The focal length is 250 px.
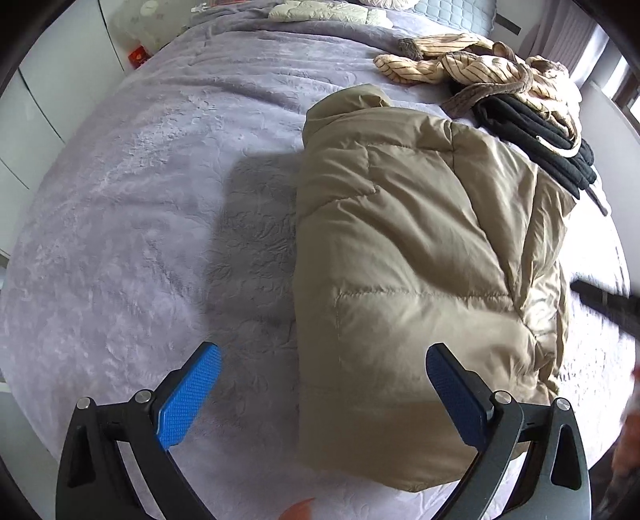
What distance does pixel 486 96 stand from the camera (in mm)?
349

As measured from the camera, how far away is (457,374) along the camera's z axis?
0.261ft

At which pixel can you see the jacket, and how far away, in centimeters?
[400,247], 16.0 centimeters

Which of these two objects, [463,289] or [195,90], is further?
[195,90]

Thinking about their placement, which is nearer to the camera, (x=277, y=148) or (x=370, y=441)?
(x=370, y=441)

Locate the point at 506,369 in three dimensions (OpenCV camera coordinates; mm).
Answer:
(131, 67, 127)

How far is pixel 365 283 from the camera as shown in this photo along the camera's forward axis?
157 millimetres

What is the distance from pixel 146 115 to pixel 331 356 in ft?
2.17

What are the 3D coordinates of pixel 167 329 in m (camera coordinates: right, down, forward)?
(-0.177, 0.065, 0.245)

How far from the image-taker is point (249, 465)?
19.6cm

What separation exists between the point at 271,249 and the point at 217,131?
270 mm

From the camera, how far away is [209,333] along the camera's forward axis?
9.79 inches

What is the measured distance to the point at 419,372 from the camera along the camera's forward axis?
0.429 ft

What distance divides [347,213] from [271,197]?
171mm

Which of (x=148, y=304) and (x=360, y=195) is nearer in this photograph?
(x=360, y=195)

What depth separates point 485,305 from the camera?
14.8 centimetres

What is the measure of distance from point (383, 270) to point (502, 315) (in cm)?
10.0

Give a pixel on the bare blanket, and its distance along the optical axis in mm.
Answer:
(159,207), 308 mm

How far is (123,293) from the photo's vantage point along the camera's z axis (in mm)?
257
